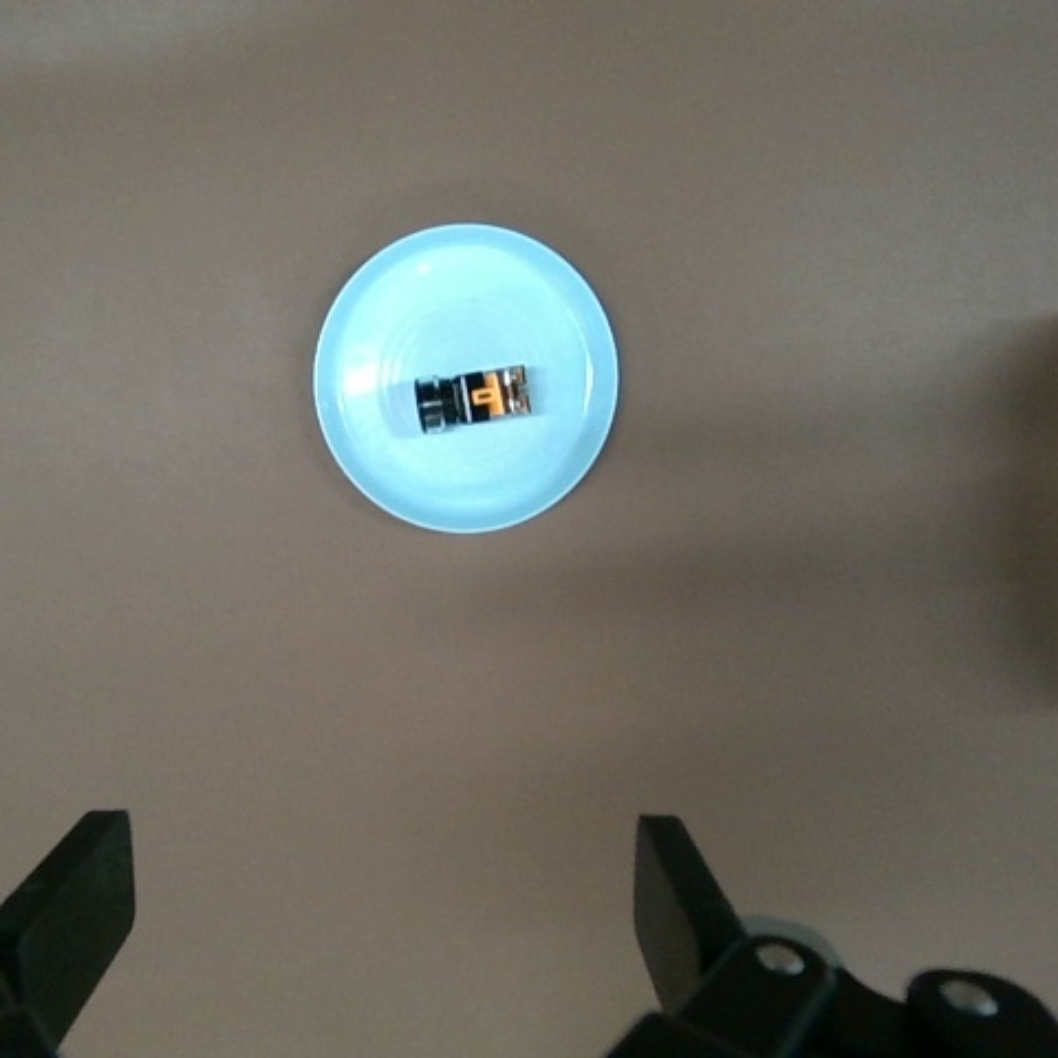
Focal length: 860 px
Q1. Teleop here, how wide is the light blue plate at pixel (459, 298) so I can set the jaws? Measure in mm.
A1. 185 mm

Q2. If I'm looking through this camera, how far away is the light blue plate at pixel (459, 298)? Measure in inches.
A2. 20.6 in

